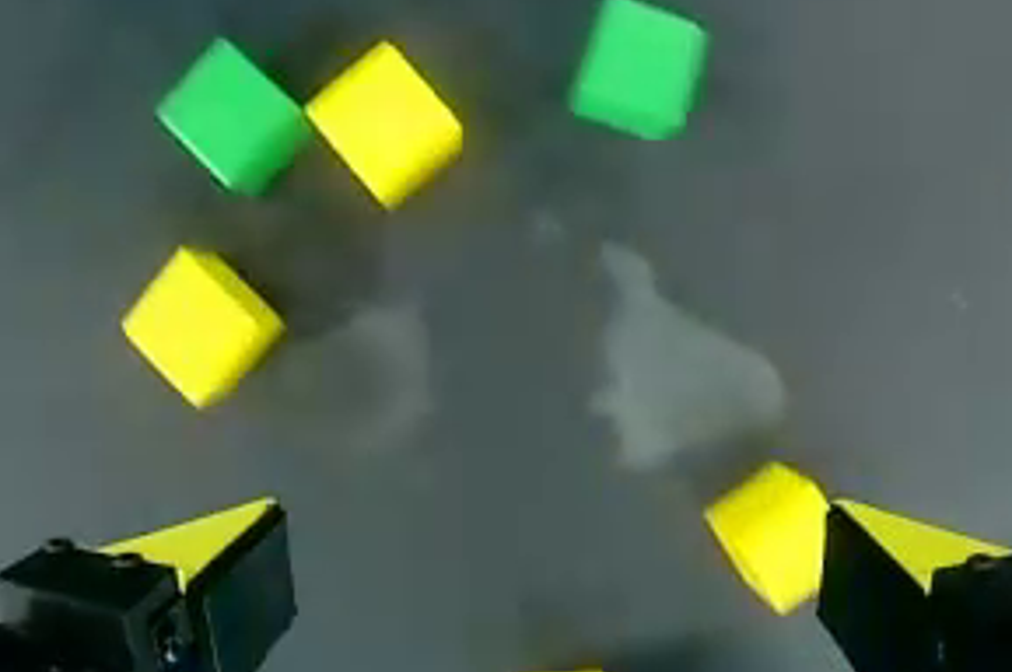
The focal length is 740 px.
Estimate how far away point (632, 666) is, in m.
0.218
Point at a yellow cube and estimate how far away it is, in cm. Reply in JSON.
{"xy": [197, 323], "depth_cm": 17.7}
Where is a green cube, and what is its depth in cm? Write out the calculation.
Location: (642, 61)
Endpoints: (585, 50), (695, 86)
Size in the image = √((695 - 585)² + (86 - 50)²) = 116 px
True size ≈ 3.2 cm
Depth = focal length × true size / size in the image = 740 × 3.2 / 116 = 20.4 cm
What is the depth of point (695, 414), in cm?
22.4
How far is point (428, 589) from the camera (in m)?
0.211
